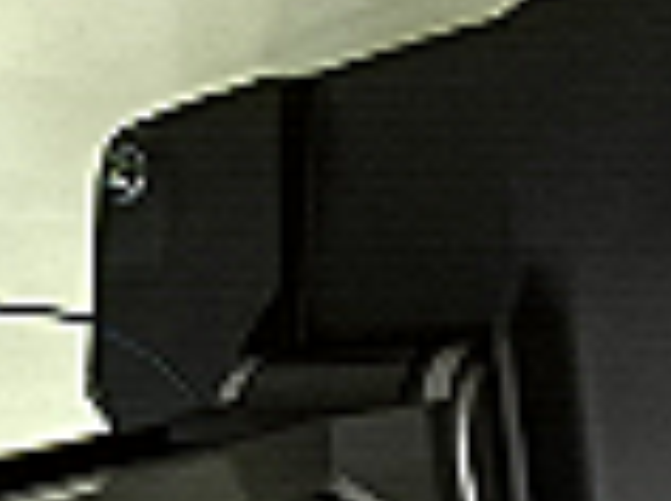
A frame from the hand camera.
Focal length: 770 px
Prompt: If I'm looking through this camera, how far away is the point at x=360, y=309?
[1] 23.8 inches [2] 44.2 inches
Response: [1] 23.8 inches

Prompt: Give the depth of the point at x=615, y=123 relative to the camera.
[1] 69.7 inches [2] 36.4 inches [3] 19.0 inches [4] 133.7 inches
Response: [3] 19.0 inches

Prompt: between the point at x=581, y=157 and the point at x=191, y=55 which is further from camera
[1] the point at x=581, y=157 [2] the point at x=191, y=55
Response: [2] the point at x=191, y=55

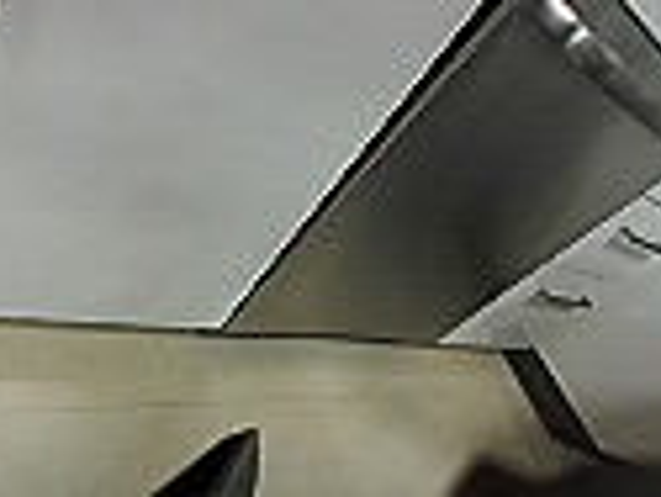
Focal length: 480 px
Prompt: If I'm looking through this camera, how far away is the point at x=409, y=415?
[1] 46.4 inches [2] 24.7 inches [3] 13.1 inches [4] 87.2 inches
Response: [1] 46.4 inches

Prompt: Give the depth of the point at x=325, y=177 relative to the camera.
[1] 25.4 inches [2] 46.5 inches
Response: [1] 25.4 inches

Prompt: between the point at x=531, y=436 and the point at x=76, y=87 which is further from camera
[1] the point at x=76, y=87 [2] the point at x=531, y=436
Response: [2] the point at x=531, y=436

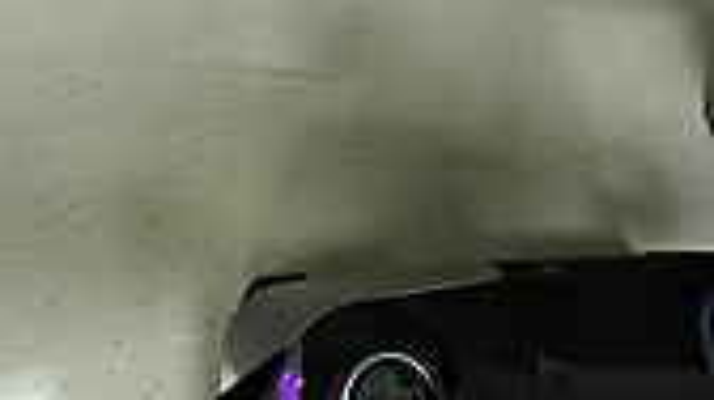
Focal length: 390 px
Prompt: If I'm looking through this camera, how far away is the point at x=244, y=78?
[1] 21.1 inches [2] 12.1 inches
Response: [1] 21.1 inches

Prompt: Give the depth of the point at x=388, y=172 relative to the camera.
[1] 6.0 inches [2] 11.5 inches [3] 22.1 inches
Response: [3] 22.1 inches

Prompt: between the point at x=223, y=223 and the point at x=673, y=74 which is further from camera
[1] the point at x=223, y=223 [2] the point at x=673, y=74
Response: [2] the point at x=673, y=74

